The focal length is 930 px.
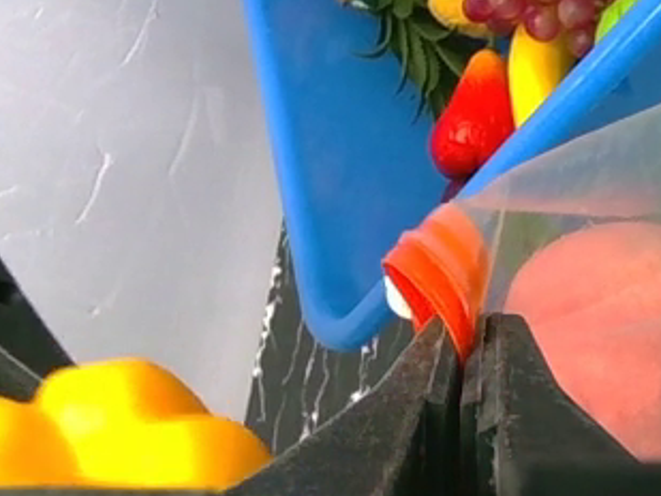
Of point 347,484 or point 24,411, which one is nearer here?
point 347,484

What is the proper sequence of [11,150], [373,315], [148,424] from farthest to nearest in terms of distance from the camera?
[11,150], [373,315], [148,424]

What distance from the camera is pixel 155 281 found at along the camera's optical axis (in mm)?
793

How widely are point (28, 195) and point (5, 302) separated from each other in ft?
1.664

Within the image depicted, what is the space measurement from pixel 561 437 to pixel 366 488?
2.2cm

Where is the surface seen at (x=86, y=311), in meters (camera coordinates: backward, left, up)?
(-0.770, 0.182, -0.048)

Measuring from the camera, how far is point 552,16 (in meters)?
0.454

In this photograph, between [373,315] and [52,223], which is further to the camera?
[52,223]

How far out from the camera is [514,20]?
1.649 ft

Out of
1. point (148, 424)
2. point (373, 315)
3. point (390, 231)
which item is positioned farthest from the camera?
point (390, 231)

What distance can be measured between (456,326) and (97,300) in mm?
668

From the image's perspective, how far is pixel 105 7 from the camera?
2.475 ft

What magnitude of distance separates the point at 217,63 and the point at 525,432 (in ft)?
2.416

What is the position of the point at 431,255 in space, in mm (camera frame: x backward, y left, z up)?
(-140, -16, -1)

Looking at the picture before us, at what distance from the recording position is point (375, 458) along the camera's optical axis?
0.088 meters

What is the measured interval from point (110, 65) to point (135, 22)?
0.131 ft

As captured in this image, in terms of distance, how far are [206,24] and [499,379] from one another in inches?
28.34

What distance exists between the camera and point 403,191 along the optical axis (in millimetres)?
544

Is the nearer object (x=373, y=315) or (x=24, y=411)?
(x=24, y=411)

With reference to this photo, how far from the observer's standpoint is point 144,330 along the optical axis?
793 mm

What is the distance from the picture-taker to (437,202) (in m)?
0.549

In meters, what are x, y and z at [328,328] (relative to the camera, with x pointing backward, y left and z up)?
(-0.463, -0.001, -0.039)

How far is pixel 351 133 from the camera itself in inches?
22.15
